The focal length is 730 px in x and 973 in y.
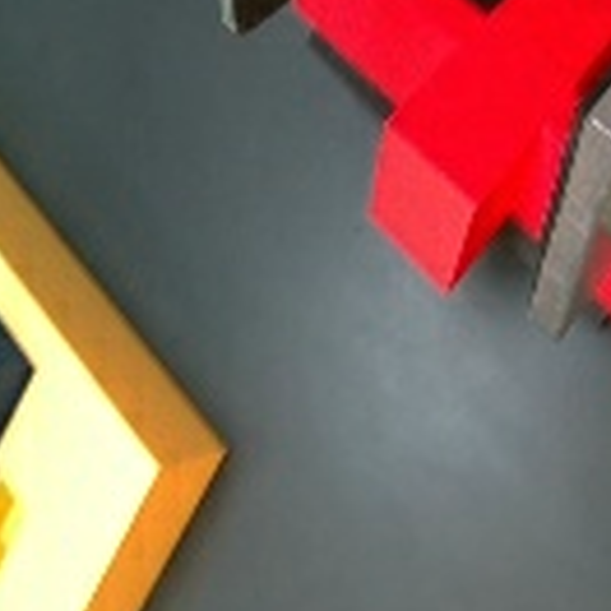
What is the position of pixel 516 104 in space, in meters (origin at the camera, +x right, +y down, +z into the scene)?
(0.059, -0.042, 0.197)

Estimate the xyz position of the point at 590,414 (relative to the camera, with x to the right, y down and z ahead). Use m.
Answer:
(0.102, 0.029, 0.256)

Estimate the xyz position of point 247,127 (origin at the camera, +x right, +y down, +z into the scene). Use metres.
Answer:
(-0.024, -0.057, 0.311)

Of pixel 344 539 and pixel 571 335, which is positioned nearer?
pixel 571 335

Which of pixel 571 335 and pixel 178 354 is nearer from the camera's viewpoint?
pixel 571 335

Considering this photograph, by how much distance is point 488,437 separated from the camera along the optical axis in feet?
0.883

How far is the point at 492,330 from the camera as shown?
0.885 feet

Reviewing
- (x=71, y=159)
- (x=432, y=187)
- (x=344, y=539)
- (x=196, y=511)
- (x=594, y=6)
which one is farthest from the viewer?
(x=71, y=159)

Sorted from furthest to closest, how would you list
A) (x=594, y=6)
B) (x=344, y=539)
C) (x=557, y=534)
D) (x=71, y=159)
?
(x=71, y=159) > (x=344, y=539) > (x=557, y=534) > (x=594, y=6)

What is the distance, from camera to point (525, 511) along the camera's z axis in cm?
26.3

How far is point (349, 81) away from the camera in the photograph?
25.0 cm

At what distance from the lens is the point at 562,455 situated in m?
0.259

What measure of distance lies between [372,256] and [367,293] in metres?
0.011

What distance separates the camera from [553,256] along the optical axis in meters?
0.131

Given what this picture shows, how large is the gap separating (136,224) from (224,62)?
6.7cm

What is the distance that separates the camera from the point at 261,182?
1.009 feet

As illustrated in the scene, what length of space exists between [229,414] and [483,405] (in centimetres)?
10.7

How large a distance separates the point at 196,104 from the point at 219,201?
0.115ft

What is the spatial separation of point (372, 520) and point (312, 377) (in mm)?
49

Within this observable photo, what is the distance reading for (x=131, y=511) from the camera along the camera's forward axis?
0.860 feet

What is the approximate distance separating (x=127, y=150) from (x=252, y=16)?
169mm

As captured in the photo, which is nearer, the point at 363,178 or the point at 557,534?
the point at 557,534

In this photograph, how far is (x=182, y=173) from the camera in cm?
32.2
